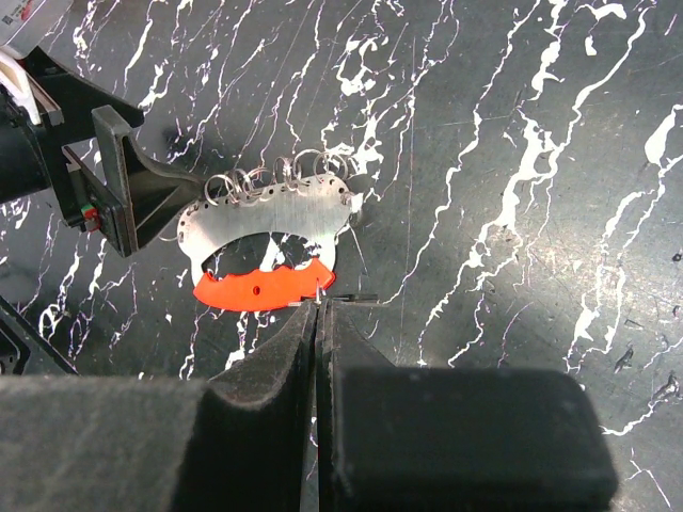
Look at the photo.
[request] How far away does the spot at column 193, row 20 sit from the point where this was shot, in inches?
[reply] 13.9 in
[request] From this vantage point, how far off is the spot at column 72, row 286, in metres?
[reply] 0.387 m
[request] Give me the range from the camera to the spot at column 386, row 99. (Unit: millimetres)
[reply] 275 mm
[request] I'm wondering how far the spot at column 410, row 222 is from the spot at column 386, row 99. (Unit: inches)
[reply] 3.3 in
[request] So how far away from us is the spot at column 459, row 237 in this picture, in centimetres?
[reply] 24.8 cm
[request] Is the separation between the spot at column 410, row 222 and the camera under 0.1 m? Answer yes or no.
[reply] no
